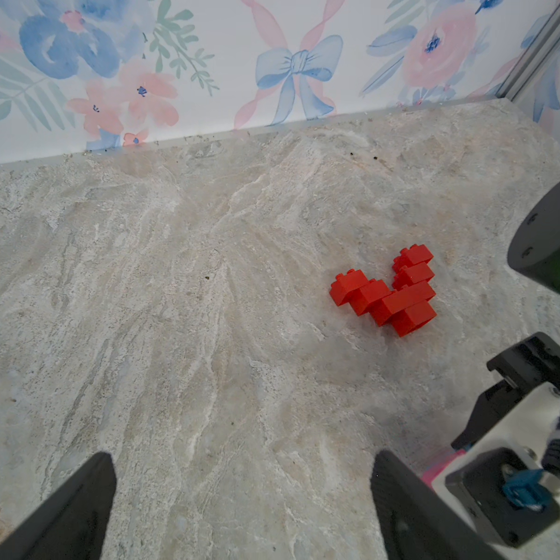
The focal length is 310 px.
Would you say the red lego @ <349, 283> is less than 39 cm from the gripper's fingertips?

yes

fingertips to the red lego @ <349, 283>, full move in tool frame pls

11.6 cm to the right, 6.7 cm down, 24.8 cm forward

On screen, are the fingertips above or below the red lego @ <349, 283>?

below

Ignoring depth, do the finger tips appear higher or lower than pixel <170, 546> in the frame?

higher

